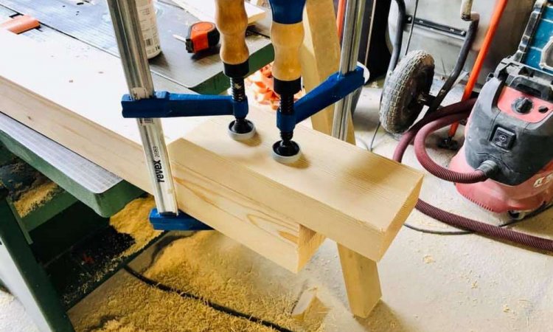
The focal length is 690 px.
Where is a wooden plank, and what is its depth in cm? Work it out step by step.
Pixel: (308, 182)
Edge pixels: (175, 140), (408, 213)
Apparent size = sqrt((408 - 175)**2 + (213 - 140)**2) = 244 px
Real size ~ 34.4 cm
Depth = focal length * real size / apparent size = 690 * 34.4 / 244 = 97.3 cm
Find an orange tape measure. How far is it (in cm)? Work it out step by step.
Pixel: (201, 37)
Edge pixels: (186, 46), (216, 27)
Apparent size = sqrt((216 - 186)**2 + (46 - 27)**2) = 36 px
Real size ~ 6.6 cm
Depth = focal length * real size / apparent size = 690 * 6.6 / 36 = 126.5 cm
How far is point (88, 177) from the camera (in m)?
1.117
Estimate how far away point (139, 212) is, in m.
1.671
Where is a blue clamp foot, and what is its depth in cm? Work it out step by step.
Pixel: (176, 222)
Edge pixels: (150, 219), (212, 229)
Apparent size = sqrt((212 - 150)**2 + (229 - 219)**2) = 63 px
Real size ~ 10.1 cm
Depth = focal length * real size / apparent size = 690 * 10.1 / 63 = 110.6 cm
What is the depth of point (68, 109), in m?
1.101
